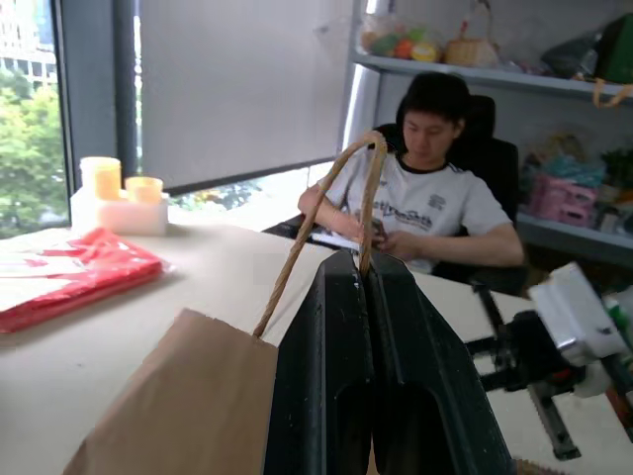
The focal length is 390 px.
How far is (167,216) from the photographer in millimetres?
699

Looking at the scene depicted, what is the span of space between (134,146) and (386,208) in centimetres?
68.0

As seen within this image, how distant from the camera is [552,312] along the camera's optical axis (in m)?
0.229

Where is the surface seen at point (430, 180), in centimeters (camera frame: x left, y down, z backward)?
(-32.7, -16.5, -111.5)

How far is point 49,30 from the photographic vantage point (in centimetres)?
91.3

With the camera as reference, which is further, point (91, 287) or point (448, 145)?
point (448, 145)

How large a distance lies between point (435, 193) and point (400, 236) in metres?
0.191

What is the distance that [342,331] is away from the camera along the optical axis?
6.4 cm

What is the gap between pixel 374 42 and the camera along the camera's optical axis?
148.6cm

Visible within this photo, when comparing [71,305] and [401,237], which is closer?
[71,305]

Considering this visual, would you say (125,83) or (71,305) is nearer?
(71,305)

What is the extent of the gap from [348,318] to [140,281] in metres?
0.525

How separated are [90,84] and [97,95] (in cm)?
3.0

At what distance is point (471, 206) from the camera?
42.41 inches

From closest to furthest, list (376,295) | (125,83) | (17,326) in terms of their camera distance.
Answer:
(376,295) < (17,326) < (125,83)

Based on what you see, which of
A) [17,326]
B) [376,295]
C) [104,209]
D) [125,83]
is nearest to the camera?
[376,295]

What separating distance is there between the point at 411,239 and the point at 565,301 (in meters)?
0.797

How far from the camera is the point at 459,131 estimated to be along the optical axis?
1.085 m

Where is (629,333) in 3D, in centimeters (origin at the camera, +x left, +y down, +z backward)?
(-16.9, 5.2, -20.8)

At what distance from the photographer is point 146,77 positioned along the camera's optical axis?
3.130 feet

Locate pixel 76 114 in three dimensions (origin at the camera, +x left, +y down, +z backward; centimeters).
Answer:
(60.5, -31.4, -97.7)

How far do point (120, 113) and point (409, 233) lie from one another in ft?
2.584

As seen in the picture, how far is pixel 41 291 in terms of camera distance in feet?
1.411
